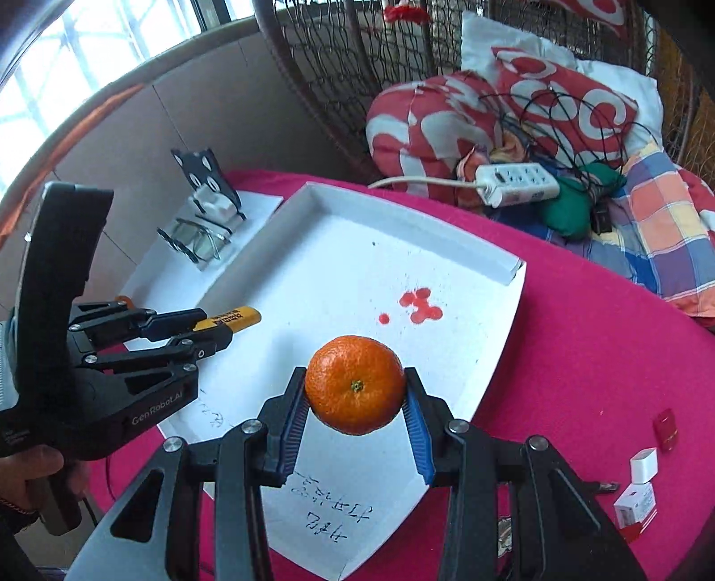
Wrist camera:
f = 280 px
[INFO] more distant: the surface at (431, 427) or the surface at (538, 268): The surface at (538, 268).
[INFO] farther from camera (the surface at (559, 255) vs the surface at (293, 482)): The surface at (559, 255).
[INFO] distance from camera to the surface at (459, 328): 231 mm.
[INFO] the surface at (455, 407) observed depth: 198 mm.
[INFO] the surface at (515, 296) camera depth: 203 mm.
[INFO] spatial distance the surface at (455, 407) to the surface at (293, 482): 146 mm.
